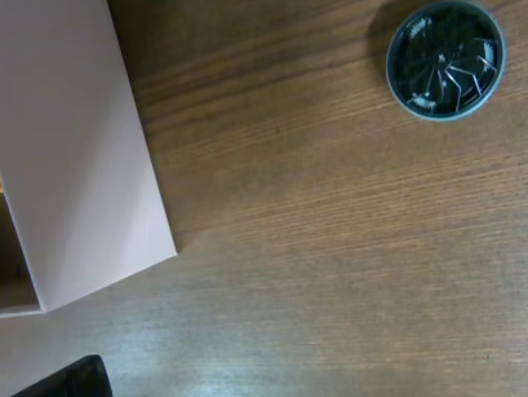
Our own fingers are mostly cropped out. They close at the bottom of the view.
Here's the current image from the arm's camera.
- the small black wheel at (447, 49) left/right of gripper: right
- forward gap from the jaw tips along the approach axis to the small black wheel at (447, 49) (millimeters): 130
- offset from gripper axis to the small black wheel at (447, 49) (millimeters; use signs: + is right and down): [60, -65]
